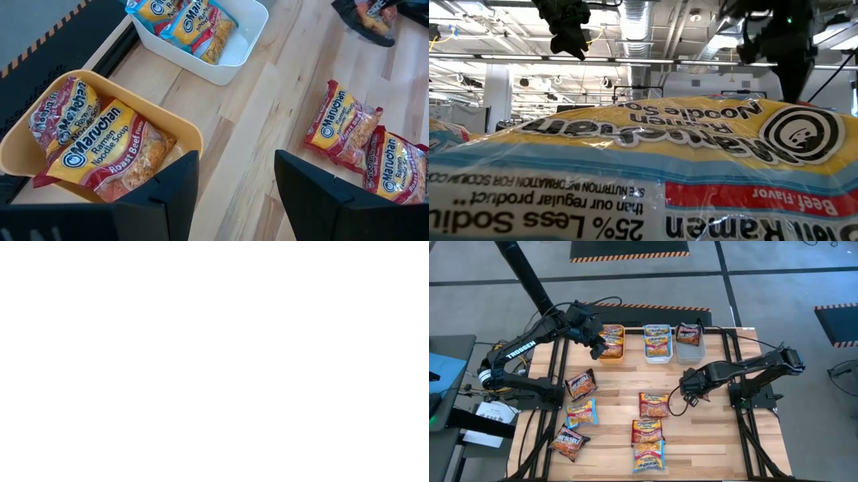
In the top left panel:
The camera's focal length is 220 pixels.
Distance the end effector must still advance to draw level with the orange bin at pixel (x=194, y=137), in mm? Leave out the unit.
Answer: 173
